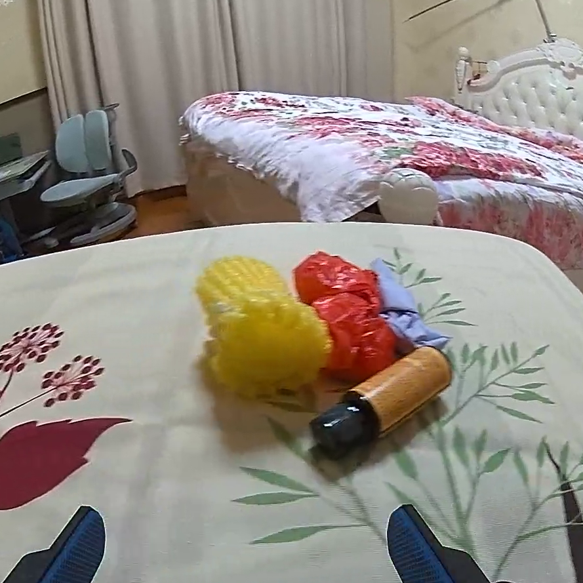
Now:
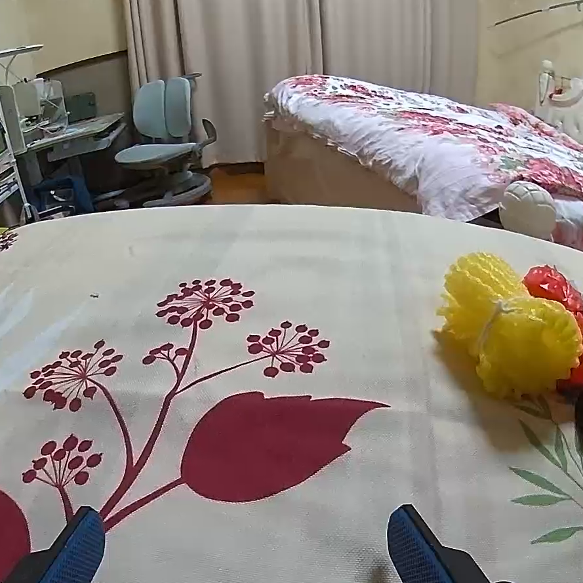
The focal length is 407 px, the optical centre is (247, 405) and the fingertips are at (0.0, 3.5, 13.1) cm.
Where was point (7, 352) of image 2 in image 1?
out of view
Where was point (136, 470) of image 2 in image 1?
out of view
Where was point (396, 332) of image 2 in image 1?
[165, 349]
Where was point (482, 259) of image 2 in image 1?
[222, 264]
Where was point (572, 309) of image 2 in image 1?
[337, 292]
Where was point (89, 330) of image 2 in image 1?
out of view
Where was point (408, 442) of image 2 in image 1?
[138, 451]
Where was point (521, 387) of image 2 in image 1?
[271, 382]
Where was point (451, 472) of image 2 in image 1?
[171, 476]
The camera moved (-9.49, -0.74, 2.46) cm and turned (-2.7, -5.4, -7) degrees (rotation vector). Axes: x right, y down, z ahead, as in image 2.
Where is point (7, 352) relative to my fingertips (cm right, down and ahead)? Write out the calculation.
In image 1: out of view, so can't triangulate
Depth ≈ 21.2 cm
Right of the camera ≈ -14.4 cm
Down from the camera ≈ -3.2 cm
From the fingertips = (right, down, depth) - fingertips = (-14.4, -3.2, 21.2) - (0.0, 3.5, 13.1) = (-14.4, -6.7, 8.1) cm
Would closing now pinch that exact spot? no
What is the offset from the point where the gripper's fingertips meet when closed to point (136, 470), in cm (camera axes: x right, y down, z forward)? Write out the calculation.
In image 1: out of view, so can't triangulate
Depth ≈ 15.1 cm
Right of the camera ≈ -4.3 cm
Down from the camera ≈ 2.5 cm
From the fingertips = (right, down, depth) - fingertips = (-4.3, 2.5, 15.1) - (0.0, 3.5, 13.1) = (-4.3, -1.0, 2.0) cm
Would closing now pinch that exact spot? no
